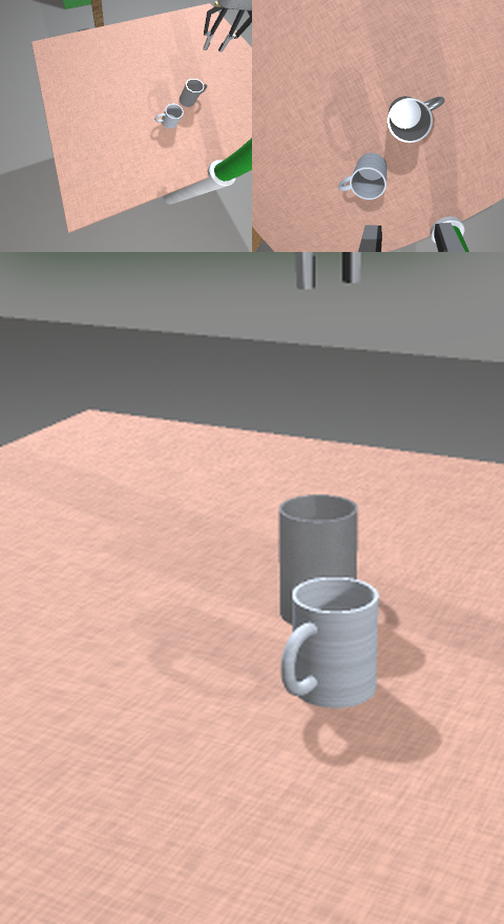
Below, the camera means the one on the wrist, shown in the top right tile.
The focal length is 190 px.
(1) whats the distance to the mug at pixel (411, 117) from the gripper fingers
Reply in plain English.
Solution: About 12 inches.
